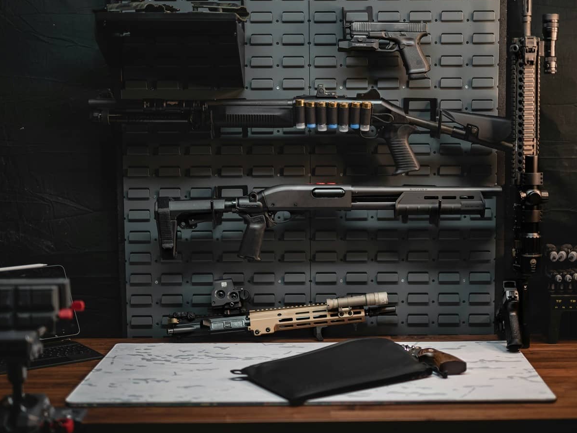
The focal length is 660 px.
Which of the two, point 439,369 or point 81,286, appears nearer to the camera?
point 439,369

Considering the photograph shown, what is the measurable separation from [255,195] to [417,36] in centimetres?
94

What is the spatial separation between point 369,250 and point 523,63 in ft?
3.29

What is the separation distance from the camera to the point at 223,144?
2871 millimetres

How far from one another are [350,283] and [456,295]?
0.47 m

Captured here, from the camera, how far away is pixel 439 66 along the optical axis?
9.31 feet

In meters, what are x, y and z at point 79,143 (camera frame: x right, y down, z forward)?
(-0.91, -0.32, 2.94)

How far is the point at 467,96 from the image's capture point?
9.32 ft

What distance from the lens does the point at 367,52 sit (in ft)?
9.22

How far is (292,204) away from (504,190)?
947 mm

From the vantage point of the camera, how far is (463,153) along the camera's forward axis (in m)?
2.86

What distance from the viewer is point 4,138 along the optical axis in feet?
9.68

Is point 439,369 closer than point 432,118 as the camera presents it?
Yes

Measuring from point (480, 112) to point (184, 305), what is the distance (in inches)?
60.7

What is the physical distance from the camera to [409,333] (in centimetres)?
292

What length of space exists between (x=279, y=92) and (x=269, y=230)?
1.96 feet

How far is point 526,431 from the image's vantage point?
78.4 inches

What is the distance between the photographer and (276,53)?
112 inches

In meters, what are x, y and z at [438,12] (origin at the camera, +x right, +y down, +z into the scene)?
(0.64, -0.87, 2.82)

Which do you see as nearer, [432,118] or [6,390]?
[6,390]

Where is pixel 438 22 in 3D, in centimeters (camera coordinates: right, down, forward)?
(64, -83, 283)
